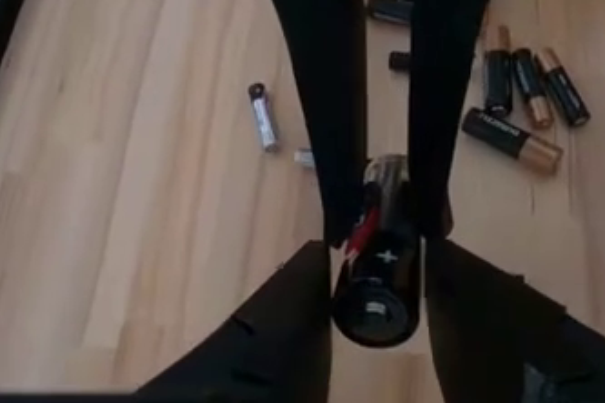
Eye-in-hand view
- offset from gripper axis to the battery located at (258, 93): 4 cm to the left, 2 cm down
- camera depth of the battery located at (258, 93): 34 cm
